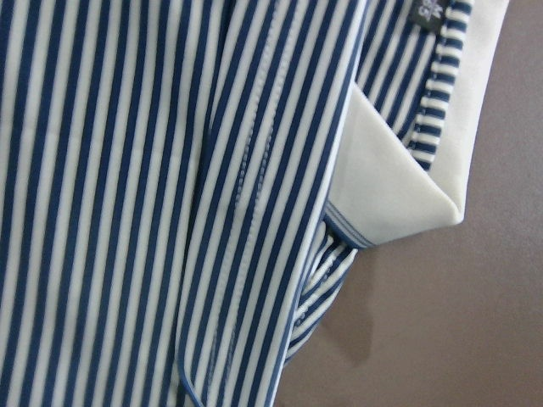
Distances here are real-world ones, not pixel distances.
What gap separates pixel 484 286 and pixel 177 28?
169 millimetres

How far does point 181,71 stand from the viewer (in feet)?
0.41

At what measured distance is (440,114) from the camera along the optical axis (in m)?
0.15

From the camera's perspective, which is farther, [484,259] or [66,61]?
[484,259]

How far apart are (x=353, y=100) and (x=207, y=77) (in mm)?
52

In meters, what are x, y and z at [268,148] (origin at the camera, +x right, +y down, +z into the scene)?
(-0.001, -0.018, 0.130)

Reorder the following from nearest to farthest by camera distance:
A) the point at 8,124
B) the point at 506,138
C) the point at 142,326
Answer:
the point at 8,124
the point at 142,326
the point at 506,138

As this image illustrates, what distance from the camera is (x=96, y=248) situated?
12.8cm

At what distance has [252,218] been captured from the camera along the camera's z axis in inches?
5.24

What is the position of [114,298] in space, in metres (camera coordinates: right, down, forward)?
(-0.053, 0.032, 0.132)

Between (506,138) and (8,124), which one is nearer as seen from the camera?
(8,124)

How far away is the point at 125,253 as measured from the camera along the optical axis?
0.430ft

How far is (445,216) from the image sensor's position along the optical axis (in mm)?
148

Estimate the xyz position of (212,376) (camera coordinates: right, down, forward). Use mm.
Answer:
(-21, 62, 140)

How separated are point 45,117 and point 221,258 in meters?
0.07

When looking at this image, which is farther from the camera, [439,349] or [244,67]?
[439,349]

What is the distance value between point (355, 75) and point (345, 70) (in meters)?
0.02

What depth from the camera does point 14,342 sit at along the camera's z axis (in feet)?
0.41

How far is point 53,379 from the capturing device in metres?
0.13

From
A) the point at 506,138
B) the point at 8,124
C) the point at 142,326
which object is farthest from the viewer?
the point at 506,138

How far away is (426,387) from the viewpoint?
0.592 feet

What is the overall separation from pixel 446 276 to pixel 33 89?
0.566ft

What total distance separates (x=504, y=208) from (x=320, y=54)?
11.4 centimetres
